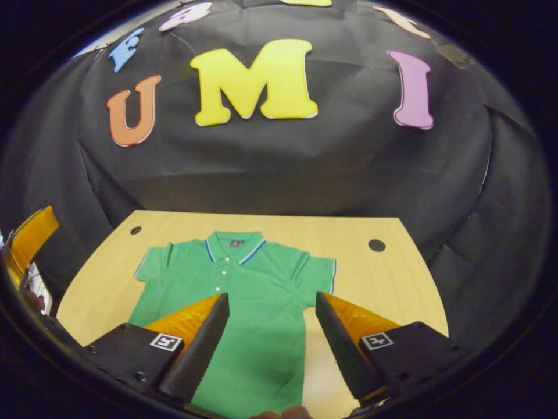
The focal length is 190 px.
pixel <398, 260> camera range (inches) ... 16.7
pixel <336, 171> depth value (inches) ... 20.4
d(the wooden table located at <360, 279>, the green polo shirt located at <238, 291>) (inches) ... 11.3
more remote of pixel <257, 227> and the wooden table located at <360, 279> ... pixel <257, 227>
